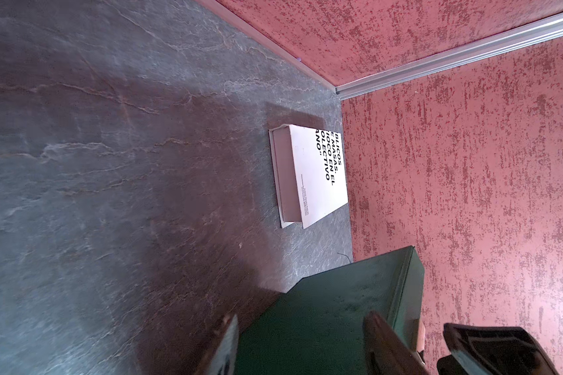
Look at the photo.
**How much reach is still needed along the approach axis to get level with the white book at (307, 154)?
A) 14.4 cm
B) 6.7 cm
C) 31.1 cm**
C

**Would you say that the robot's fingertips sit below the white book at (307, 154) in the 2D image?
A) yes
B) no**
A

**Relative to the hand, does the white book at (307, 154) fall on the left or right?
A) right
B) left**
A

